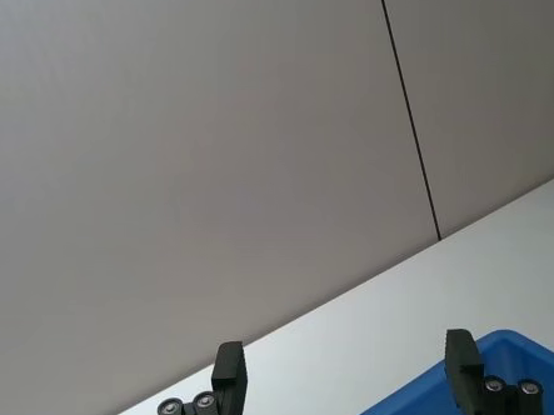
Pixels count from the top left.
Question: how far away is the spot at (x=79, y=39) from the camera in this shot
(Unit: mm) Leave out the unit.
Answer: 451

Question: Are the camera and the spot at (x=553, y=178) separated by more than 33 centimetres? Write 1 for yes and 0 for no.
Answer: 1

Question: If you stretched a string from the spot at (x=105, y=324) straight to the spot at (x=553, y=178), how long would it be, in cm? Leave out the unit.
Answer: 63.0

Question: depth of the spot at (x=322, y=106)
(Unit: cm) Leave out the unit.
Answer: 54.6

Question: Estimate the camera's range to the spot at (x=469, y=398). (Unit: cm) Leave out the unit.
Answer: 15.2

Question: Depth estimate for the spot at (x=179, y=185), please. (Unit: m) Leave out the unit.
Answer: 0.506

